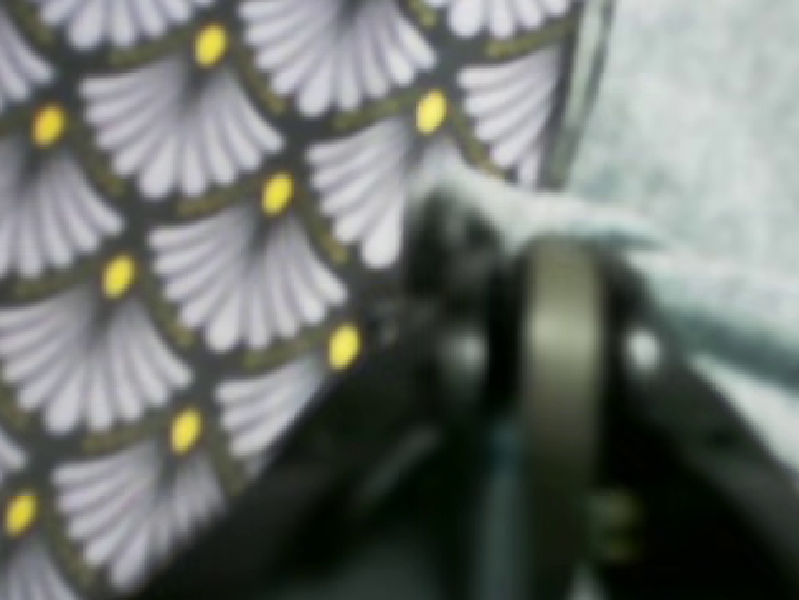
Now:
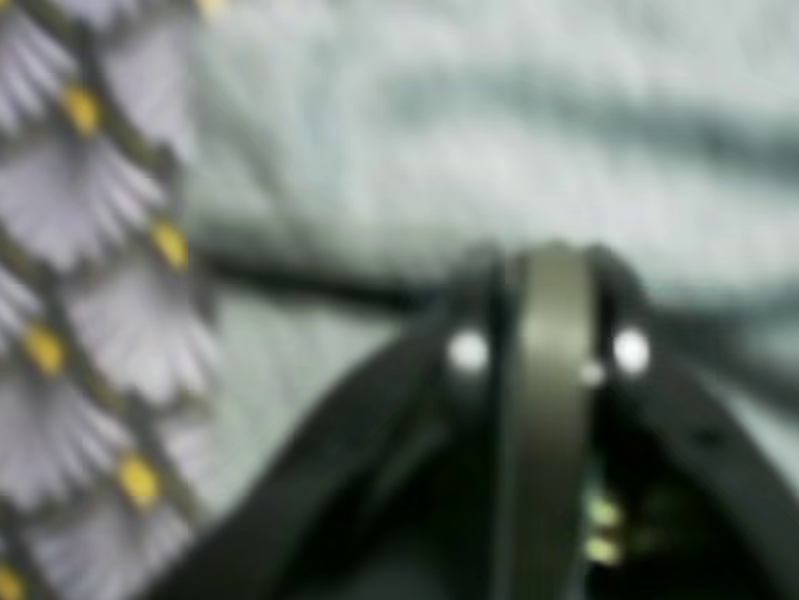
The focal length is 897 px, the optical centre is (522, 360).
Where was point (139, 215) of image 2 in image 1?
[315, 311]
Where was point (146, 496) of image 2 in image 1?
hidden
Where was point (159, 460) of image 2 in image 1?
hidden
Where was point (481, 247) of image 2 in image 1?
hidden
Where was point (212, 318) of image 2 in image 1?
hidden
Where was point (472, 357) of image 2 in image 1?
on the gripper
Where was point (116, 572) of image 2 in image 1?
out of view
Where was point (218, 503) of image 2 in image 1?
out of view
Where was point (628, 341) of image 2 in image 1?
on the gripper
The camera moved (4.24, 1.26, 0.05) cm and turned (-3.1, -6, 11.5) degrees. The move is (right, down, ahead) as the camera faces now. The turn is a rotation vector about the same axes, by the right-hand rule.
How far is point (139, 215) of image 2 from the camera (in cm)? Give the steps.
Match in image 1: (315, 311)
Lens distortion: small
Without the rotation = (315, 311) rotated by (3.1, 6, -11.5) degrees = (401, 296)
Disparity in x = 401 − 139 = 262 px
Pixels from centre = 401 − 522 = -121 px
Depth = (focal length × move right − pixels from centre × move ahead) / disparity = (897 × 4.24 − (-121) × 0.05) / 262 = (3803.28 − (-6.05)) / 262 = 3809.33 / 262 = 14.5 cm
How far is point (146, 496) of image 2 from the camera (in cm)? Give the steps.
Match in image 1: hidden, so can't triangulate
Depth ≈ 14.7 cm
